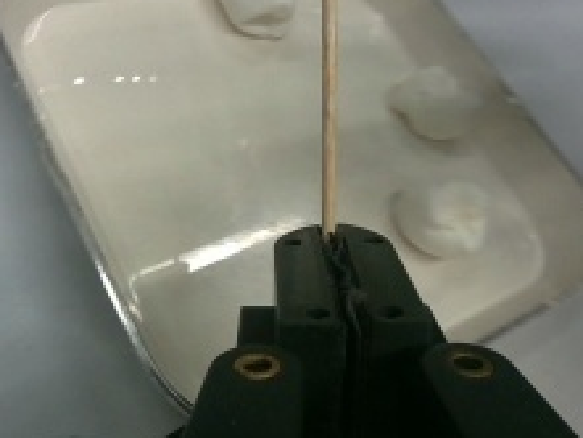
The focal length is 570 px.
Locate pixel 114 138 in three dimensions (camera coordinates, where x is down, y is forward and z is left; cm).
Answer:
(-2.2, 15.5, 4.8)

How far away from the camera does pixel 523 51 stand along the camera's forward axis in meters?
0.254

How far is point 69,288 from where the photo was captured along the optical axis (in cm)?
13.0

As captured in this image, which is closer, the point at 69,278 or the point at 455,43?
the point at 69,278

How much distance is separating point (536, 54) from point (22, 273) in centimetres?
22.8

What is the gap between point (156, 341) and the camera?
0.423ft

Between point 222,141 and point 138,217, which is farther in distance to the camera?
point 222,141

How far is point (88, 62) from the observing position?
0.545ft

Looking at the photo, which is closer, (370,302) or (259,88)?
(370,302)

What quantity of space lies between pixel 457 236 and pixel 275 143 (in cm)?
5.9

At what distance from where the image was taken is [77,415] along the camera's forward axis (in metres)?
0.116

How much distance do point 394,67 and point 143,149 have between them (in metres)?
0.103

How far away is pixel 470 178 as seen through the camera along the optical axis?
0.196 meters

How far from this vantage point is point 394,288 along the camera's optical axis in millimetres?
85

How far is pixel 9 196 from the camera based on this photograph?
13.7cm

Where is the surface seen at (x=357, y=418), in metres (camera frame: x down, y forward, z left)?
(0.027, 0.077, -0.009)

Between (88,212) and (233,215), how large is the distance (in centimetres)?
3.7

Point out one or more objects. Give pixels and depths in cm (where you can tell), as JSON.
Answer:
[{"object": "marshmallow", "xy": [439, 220], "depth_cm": 15.7}, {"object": "tray", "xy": [109, 283], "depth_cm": 11.6}, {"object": "skewer", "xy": [328, 85]}]
